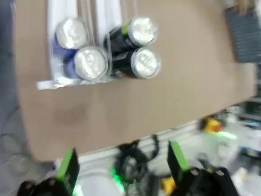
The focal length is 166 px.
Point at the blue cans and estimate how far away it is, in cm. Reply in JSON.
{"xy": [89, 62], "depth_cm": 23.5}
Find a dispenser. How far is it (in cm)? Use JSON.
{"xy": [63, 1], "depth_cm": 33.7}
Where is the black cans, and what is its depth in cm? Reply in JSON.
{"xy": [145, 61], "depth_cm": 27.5}
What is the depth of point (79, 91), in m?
0.38
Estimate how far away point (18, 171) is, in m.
1.10
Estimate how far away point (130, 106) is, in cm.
43.5
